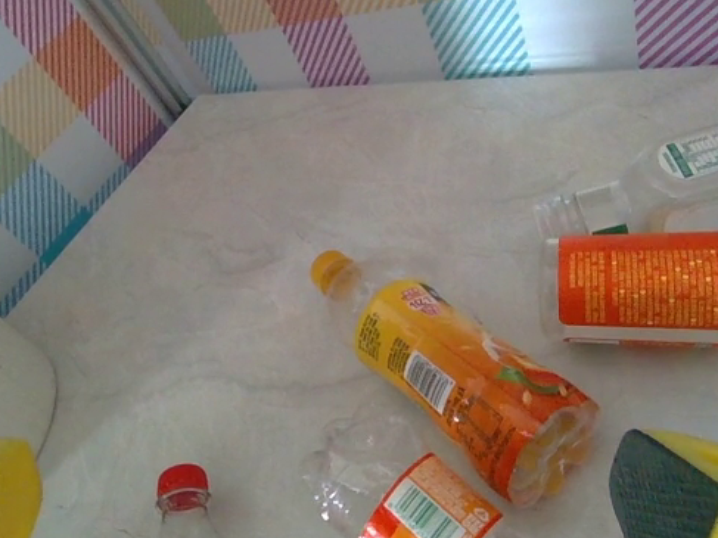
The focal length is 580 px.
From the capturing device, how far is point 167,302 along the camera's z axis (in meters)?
0.52

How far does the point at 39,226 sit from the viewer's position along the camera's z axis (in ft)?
2.29

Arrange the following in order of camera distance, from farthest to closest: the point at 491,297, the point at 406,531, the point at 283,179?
1. the point at 283,179
2. the point at 491,297
3. the point at 406,531

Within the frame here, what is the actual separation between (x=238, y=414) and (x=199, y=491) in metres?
0.07

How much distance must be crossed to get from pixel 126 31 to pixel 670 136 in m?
0.65

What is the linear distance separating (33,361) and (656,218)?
482 mm

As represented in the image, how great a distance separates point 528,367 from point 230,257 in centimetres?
31.4

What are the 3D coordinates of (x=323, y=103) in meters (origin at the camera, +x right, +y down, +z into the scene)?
(-0.039, -0.182, 0.631)

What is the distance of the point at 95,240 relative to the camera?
644mm

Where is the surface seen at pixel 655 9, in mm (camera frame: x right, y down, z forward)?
(220, -193, 438)

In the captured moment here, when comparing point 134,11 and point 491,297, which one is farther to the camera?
point 134,11

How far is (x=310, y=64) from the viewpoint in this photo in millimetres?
645

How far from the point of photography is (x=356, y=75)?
62.8 cm

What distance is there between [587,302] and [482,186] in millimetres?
178

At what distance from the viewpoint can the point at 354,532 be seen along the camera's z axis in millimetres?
270

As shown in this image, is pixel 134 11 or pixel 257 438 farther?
pixel 134 11

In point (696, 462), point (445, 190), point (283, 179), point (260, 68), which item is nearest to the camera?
point (696, 462)

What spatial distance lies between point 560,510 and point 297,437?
162 millimetres

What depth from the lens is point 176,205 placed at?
619mm

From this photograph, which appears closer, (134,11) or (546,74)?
(546,74)

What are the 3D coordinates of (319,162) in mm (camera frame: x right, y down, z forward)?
(-39, -104, 564)

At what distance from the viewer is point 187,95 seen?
2.634 feet

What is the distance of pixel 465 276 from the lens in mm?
408
